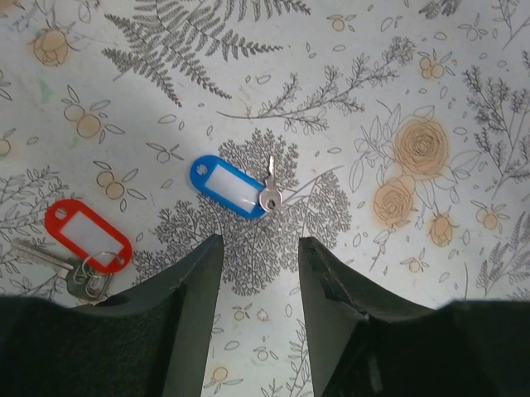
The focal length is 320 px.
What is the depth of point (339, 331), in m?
0.08
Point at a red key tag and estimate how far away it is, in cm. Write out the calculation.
Location: (78, 227)
Edge pixels: (50, 206), (125, 265)
Span in the image = sqrt((125 - 50)^2 + (265 - 206)^2) = 95 px
Real span: about 4.9 cm
Depth = focal length * real span / span in the image = 320 * 4.9 / 95 = 16.5 cm
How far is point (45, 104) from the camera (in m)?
0.17
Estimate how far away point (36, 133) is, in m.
0.17
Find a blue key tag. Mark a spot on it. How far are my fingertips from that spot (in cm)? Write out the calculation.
Where the fingertips would meet: at (258, 243), depth: about 14.9 cm
Blue key tag: at (216, 178), depth: about 18.2 cm
Forward = object depth - fingertip depth = 18.2 - 14.9 = 3.3 cm
Right of the fingertips: about -2.5 cm
Down from the fingertips: about -3.2 cm
Distance = sqrt(forward^2 + right^2 + down^2) = sqrt(3.3^2 + (-2.5)^2 + (-3.2)^2) = 5.2 cm
